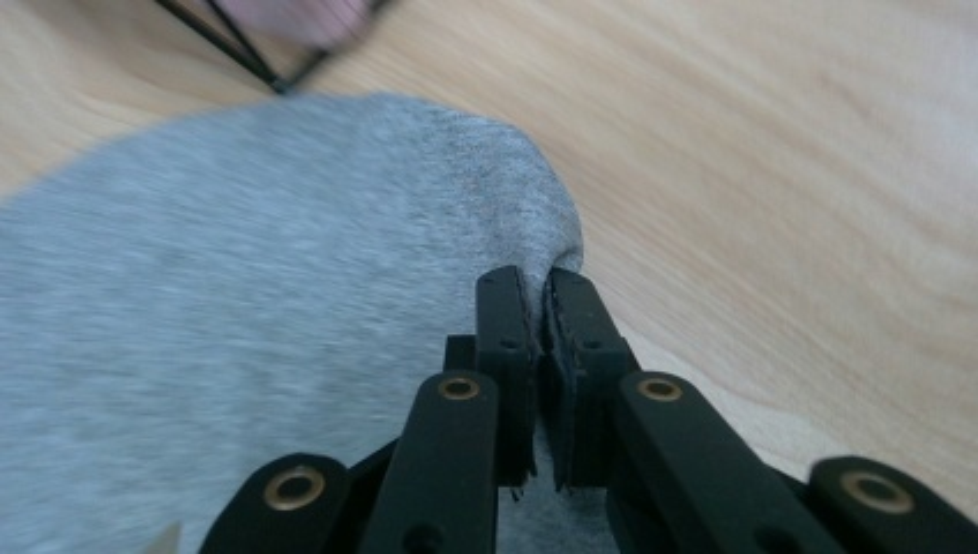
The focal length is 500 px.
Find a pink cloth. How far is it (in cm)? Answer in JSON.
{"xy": [324, 24], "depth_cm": 15.9}
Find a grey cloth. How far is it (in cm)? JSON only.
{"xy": [245, 259], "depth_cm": 11.9}
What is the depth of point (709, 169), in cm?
13.9
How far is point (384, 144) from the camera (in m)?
0.128
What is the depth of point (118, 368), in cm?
10.8
